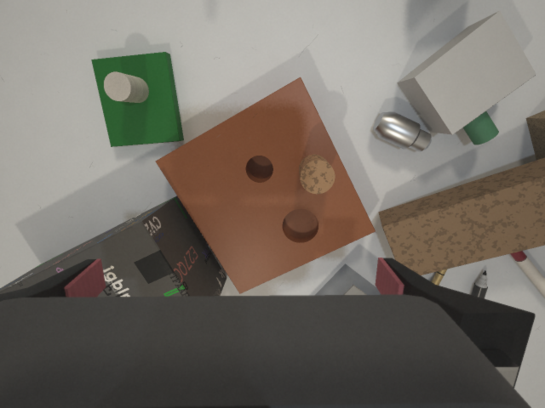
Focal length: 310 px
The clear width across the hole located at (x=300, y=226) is 2.8 centimetres.
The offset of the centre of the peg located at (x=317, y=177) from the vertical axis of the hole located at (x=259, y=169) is 4.0 centimetres.
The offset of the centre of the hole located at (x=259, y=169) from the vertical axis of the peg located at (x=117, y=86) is 11.2 centimetres.
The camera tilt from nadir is 16 degrees.
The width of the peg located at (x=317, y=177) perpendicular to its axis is 2.2 centimetres.
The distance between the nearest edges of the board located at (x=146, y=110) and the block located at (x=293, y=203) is 0.5 centimetres.
